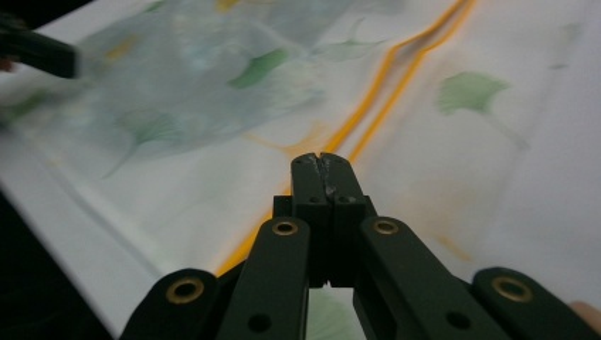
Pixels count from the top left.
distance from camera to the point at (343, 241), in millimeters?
I'd say 79 millimeters.
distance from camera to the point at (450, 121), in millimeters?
I'd say 188 millimeters.
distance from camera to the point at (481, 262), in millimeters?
I'd say 135 millimeters.
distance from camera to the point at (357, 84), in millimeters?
I'd say 224 millimeters.
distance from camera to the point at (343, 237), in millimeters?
I'd say 79 millimeters.
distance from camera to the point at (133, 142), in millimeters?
I'd say 229 millimeters.
